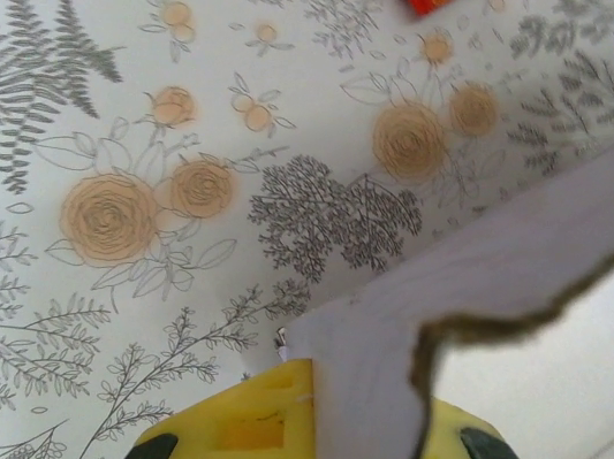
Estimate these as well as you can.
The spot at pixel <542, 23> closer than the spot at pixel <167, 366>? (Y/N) N.
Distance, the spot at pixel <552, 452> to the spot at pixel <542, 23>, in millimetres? 229 millimeters.
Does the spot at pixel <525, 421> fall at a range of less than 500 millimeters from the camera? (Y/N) Y.
